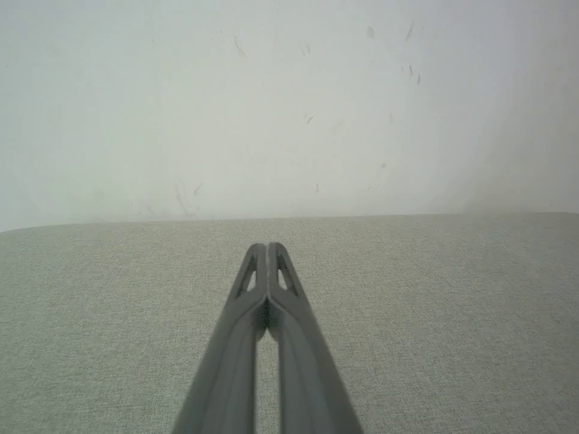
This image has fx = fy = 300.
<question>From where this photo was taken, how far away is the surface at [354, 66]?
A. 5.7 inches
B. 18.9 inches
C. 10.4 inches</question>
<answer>B</answer>
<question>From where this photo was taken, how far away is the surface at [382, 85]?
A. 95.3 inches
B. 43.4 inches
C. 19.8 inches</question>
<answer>C</answer>
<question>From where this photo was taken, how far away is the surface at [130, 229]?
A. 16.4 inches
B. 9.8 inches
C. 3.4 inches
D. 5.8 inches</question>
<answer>A</answer>
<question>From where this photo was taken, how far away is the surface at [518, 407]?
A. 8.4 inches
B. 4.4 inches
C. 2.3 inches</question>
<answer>A</answer>
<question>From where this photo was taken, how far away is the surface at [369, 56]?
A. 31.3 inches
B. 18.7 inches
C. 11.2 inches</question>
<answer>B</answer>
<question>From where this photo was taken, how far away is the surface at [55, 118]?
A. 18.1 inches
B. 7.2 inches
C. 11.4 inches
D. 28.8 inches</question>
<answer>A</answer>
